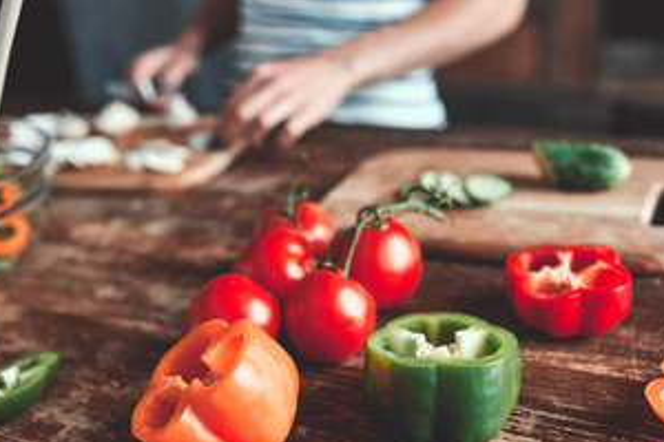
Question: Any idea how wide the cucumber seen at <581, 164> is?
Answer: Somewhere near 3.6 cm.

Question: Whats the length of the red tomato seen at <233, 303>
Answer: Around 5.4 cm, longest side.

Question: Compare the depth of the wooden cutting board seen at <545, 211> and the red tomato seen at <233, 303>. Which is farther?
Answer: The wooden cutting board sits farther back.

Question: How far into the scene is the cucumber seen at <581, 164>, counting from the camera?
Answer: Roughly 86.5 cm.

